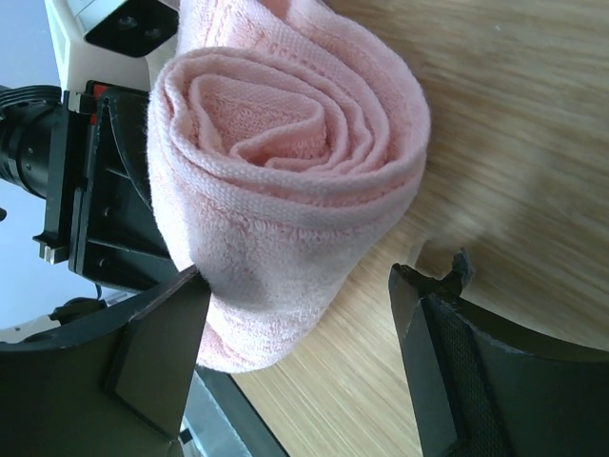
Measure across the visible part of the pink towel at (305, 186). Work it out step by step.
True size ≈ 8.7 cm
Opposite edges: (151, 186), (418, 186)
Size in pixels = 418 - 151 = 267 px
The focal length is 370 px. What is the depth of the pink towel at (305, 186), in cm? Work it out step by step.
Depth = focal length · true size / size in pixels = 370 · 8.7 / 267 = 12.1 cm
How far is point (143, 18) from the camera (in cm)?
17.9
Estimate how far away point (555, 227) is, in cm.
10.5
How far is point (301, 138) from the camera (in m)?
0.119
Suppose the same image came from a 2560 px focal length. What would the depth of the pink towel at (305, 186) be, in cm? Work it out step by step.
Depth = focal length · true size / size in pixels = 2560 · 8.7 / 267 = 83.4 cm
